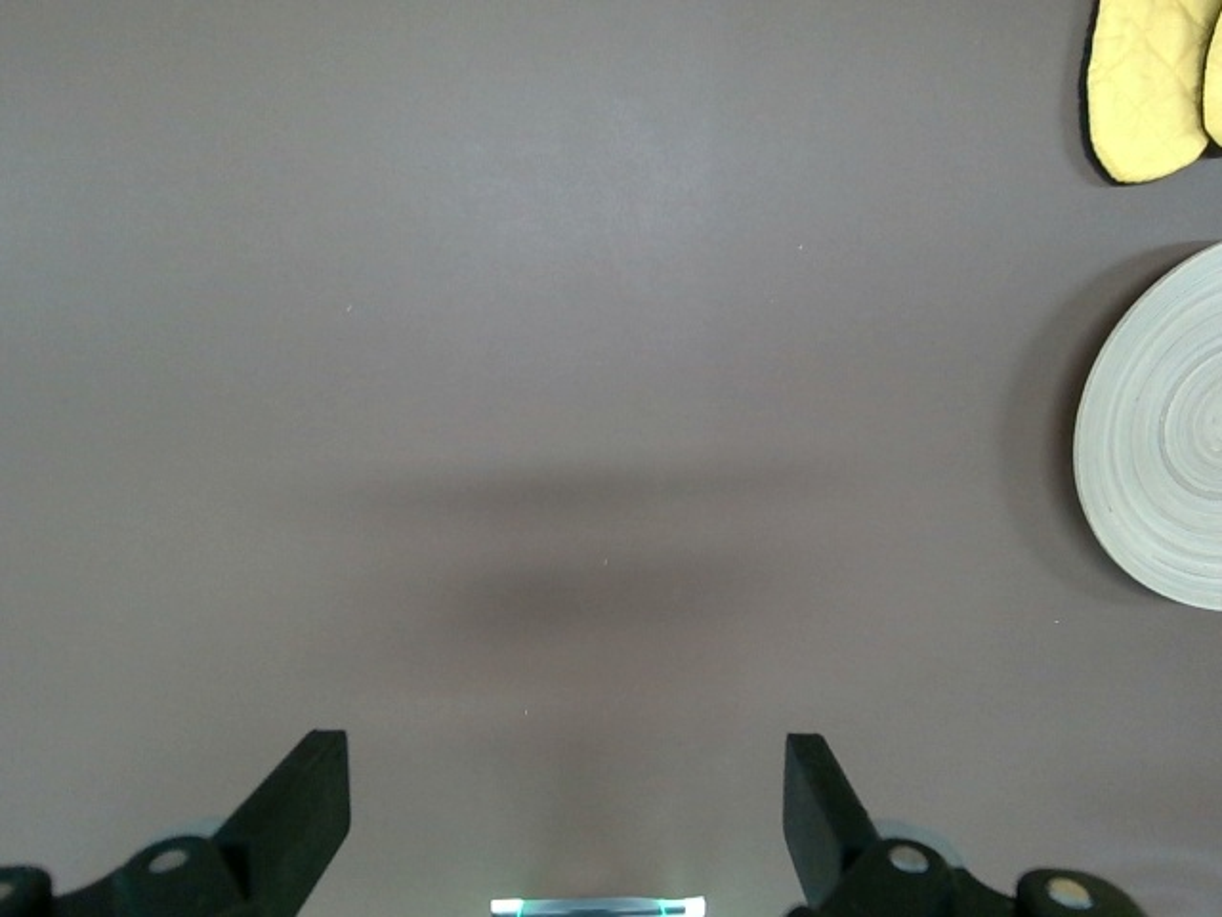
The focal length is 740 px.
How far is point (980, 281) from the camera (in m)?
0.565
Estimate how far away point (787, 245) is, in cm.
55.4
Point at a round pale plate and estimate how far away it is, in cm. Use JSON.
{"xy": [1148, 438], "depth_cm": 57.9}
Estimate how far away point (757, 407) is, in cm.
58.0
